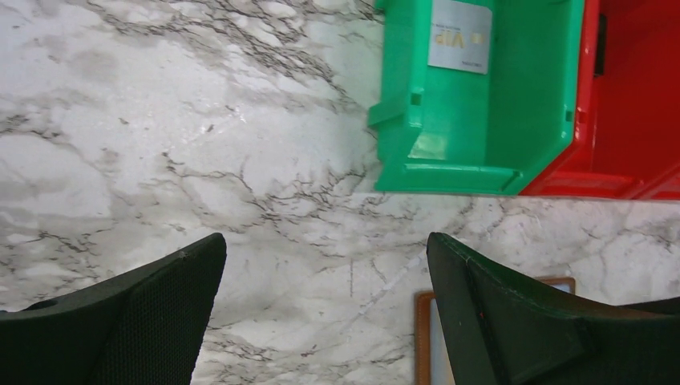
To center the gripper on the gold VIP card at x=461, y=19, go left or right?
right
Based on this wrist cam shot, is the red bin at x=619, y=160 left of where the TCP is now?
no
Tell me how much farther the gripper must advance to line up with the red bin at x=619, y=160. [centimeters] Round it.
14
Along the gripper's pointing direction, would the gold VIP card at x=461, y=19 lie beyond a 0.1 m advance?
yes
